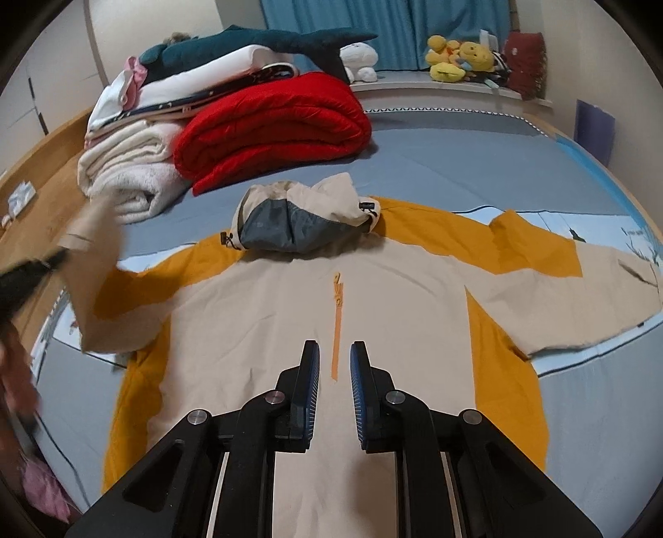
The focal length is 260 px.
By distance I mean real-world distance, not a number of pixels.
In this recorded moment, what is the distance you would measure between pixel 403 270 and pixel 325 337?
147 mm

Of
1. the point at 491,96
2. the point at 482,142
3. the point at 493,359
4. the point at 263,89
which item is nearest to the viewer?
the point at 493,359

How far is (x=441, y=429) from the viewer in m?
0.067

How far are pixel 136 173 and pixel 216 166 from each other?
0.976 feet

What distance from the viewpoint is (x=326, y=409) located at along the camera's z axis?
253 mm

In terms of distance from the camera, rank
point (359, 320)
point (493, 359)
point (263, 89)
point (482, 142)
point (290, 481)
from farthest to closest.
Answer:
point (482, 142) → point (263, 89) → point (359, 320) → point (493, 359) → point (290, 481)

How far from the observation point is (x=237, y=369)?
299 millimetres

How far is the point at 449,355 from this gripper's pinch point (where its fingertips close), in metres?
0.197

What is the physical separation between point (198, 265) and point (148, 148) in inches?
21.22

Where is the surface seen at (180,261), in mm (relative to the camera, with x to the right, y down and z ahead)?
(-317, -40, 471)

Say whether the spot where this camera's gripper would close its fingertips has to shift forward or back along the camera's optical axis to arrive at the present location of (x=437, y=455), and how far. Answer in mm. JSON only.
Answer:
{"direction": "back", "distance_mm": 77}

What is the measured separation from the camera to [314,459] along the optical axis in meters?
0.216

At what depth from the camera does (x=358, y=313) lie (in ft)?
1.075

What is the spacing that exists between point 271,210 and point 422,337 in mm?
298

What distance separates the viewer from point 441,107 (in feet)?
2.787

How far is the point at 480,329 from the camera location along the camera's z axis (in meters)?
0.271

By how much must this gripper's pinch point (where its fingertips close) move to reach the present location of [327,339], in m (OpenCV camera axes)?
(-0.007, 0.037, 0.181)

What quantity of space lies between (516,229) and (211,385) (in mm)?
494

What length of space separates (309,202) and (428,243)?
200 millimetres

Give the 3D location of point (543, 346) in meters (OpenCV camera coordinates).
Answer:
(0.254, 0.079, 0.221)

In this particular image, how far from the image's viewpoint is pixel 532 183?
45.2 cm

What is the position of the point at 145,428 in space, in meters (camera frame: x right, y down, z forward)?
(-0.277, 0.220, 0.255)

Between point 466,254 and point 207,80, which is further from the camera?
point 207,80

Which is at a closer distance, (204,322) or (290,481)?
(290,481)

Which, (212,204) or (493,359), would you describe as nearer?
(493,359)

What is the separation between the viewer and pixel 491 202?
0.429 metres

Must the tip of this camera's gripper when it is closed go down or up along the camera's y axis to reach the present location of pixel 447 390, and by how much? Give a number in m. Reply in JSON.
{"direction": "down", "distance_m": 0.083}
